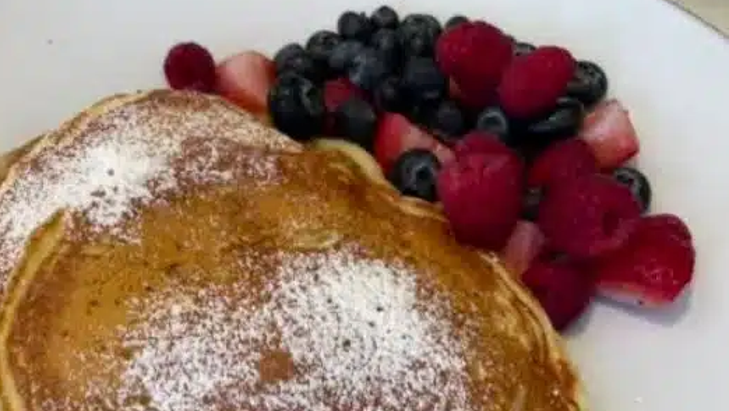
Estimate, in the real 3D scene, the distance from pixel x=631, y=144 to the blueberry seen at x=296, y=106. Write numbers in words.

Eight centimetres.

Where along the depth axis is the blueberry seen at x=296, y=106, counting from the camera? Write numbers in words.

Forty-three centimetres.

Along the viewing direction, how far away is the mixed berry pile? Write numbers in words.

Forty-one centimetres.

